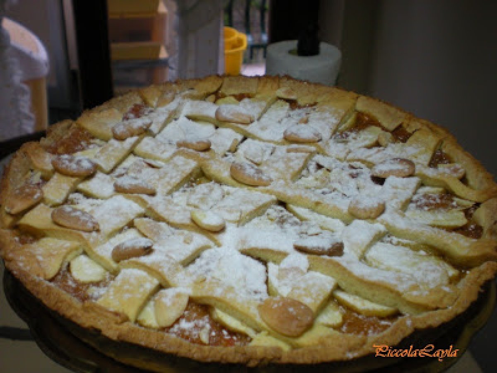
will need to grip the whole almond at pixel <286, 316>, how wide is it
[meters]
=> 0.016
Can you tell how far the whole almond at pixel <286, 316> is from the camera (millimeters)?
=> 368
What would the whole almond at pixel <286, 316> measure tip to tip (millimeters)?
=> 24
